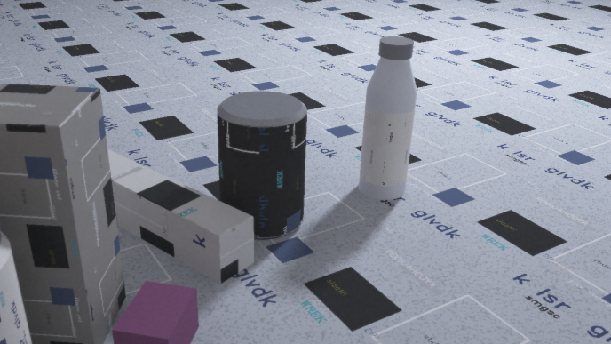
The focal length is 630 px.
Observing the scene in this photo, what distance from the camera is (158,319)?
389 mm

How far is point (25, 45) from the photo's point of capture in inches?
40.89

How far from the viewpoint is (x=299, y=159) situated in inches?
20.36

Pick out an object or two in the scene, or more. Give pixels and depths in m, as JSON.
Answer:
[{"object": "box", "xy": [33, 196], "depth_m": 0.350}, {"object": "can", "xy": [264, 159], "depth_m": 0.497}, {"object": "block", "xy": [156, 330], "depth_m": 0.380}, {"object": "bottle", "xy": [388, 122], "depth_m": 0.570}]

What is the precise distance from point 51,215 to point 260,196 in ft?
0.624

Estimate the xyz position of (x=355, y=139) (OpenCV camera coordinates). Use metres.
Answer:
(0.058, -0.038, 0.735)

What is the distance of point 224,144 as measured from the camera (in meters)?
0.507

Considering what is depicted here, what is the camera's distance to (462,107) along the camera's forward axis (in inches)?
33.13

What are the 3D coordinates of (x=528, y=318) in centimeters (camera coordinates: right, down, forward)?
(16.1, 10.6, 45.5)

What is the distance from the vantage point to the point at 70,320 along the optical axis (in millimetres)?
389

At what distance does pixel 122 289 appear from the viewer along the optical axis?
1.473ft

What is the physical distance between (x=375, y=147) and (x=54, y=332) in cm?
32.0

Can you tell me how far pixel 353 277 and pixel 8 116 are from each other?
0.899 ft

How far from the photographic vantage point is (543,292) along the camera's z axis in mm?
484

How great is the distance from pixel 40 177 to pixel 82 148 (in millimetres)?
30
